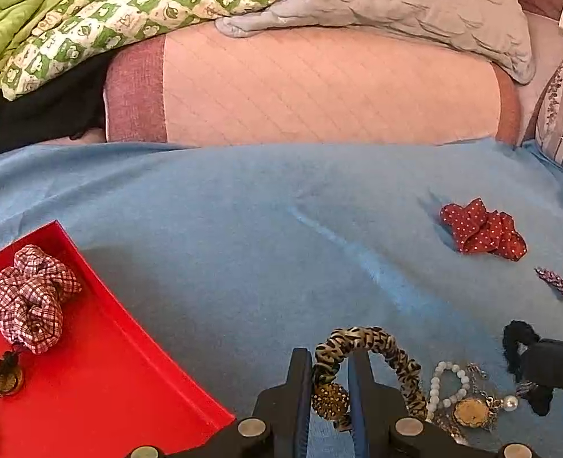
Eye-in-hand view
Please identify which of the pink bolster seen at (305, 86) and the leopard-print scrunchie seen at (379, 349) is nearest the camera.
The leopard-print scrunchie.
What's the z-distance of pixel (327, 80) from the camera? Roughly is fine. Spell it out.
Five hundred eleven millimetres.
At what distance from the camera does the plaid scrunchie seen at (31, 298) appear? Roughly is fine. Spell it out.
One hundred ninety-four millimetres.
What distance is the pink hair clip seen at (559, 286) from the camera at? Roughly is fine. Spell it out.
Two hundred eighty millimetres.
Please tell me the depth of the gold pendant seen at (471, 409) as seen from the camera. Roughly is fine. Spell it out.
One hundred eighty-two millimetres.
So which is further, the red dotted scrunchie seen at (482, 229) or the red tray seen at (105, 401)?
The red dotted scrunchie.
